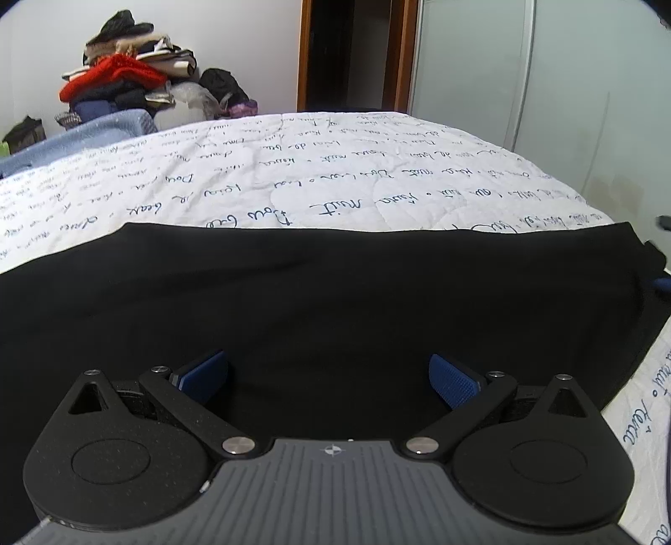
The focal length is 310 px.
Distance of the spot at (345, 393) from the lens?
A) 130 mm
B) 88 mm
A
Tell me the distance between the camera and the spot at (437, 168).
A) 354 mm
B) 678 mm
A
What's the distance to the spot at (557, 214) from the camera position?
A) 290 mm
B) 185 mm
A
